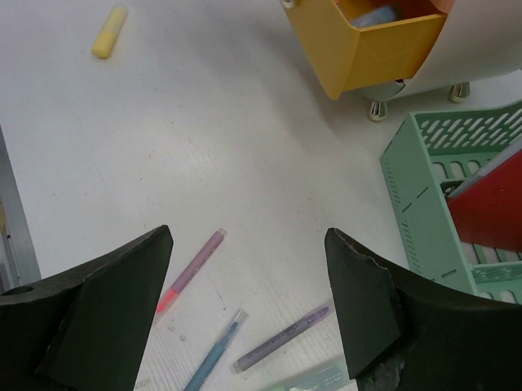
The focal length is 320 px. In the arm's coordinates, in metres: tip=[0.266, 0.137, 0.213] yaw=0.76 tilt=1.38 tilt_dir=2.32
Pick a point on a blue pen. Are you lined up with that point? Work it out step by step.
Blue pen: pixel (214, 354)
Going straight down, the gripper lands at: (244, 307)
Error right in the picture ≈ -0.026 m
Error up in the picture ≈ -0.044 m
Picture right, in the arm's axes = (cos(yaw), sin(yaw)) = (cos(0.76), sin(0.76)) = (0.725, 0.689)
Picture up, in the arm's axes = (-sin(yaw), cos(yaw)) = (-0.689, 0.725)
Move = error right × picture right + error up × picture up = -0.026 × (0.725, 0.689) + (-0.044) × (-0.689, 0.725) = (0.011, -0.050) m
Goal = tip + move = (0.266, 0.137) + (0.011, -0.050) = (0.277, 0.087) m
Distance to move = √(0.011² + (-0.050)²) = 0.051 m
Lined up (within 0.02 m)? 0.051 ≥ 0.02, so no
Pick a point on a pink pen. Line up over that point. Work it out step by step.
Pink pen: pixel (173, 292)
Going straight down, the gripper lands at: (244, 307)
Error right in the picture ≈ -0.072 m
Error up in the picture ≈ 0.012 m
Picture right, in the arm's axes = (cos(yaw), sin(yaw)) = (cos(0.76), sin(0.76)) = (0.725, 0.689)
Picture up, in the arm's axes = (-sin(yaw), cos(yaw)) = (-0.689, 0.725)
Move = error right × picture right + error up × picture up = -0.072 × (0.725, 0.689) + 0.012 × (-0.689, 0.725) = (-0.060, -0.041) m
Goal = tip + move = (0.266, 0.137) + (-0.060, -0.041) = (0.206, 0.096) m
Distance to move = √((-0.060)² + (-0.041)²) = 0.073 m
Lined up before moving (within 0.02 m)? 0.073 ≥ 0.02, so no
